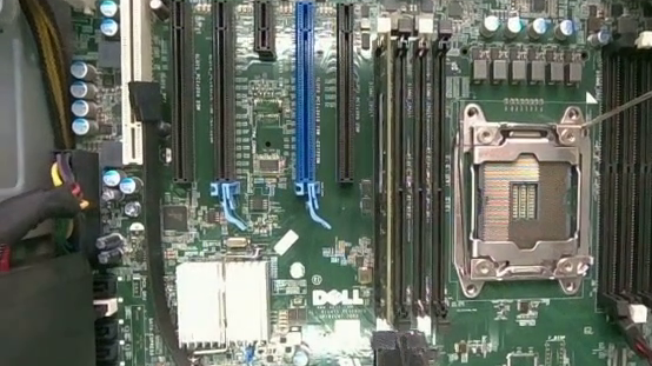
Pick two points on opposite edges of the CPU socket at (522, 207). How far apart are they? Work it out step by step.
True size ≈ 8.3 cm
Edges: (521, 123), (523, 280)
Apparent size = √((523 − 521)² + (280 − 123)²) = 157 px
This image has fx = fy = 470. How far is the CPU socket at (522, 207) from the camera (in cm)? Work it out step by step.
Distance = focal length × true size ÷ apparent size = 470 × 8.3 ÷ 157 = 24.8 cm
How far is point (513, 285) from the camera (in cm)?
25.2
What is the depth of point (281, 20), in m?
0.236
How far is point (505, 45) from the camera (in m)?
0.246
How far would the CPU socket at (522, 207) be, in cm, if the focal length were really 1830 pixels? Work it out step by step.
Distance = focal length × true size ÷ apparent size = 1830 × 8.3 ÷ 157 = 96.7 cm
